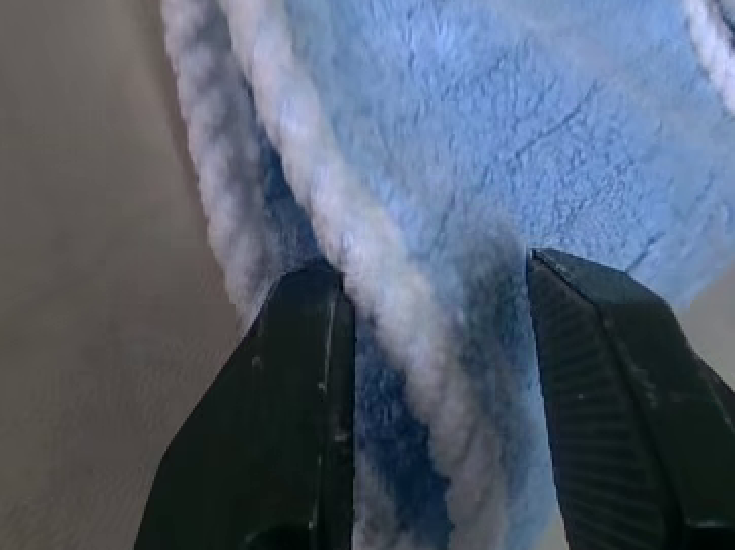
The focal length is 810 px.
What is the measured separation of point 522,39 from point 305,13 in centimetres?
4.0

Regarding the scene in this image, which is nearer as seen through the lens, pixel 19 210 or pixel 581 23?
pixel 19 210

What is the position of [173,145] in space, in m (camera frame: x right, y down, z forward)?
(-0.026, -0.017, 0.106)

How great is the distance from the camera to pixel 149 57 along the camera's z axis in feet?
0.35

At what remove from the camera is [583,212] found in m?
0.12

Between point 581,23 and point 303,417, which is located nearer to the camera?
point 303,417

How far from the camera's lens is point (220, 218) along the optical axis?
0.337 feet

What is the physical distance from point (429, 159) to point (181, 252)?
35mm

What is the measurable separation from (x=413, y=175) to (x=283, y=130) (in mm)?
19

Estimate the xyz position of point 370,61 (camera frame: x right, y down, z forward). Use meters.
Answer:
(0.000, -0.029, 0.107)

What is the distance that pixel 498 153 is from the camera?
0.12m

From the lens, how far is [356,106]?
10.3cm

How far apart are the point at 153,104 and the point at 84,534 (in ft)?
0.18

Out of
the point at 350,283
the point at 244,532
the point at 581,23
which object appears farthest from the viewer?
the point at 581,23

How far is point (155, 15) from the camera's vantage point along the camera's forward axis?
4.25 inches

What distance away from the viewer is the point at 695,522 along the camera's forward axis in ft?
0.19

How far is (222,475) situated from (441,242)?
47 mm

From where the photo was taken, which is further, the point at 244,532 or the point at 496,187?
the point at 496,187

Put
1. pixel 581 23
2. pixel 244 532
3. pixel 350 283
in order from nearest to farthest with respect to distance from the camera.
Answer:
pixel 244 532 < pixel 350 283 < pixel 581 23

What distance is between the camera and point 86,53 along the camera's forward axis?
10.2 cm

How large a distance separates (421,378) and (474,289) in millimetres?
17

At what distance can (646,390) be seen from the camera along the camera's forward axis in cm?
6.9

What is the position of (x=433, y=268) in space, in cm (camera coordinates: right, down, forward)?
(0.8, -0.1, 9.8)
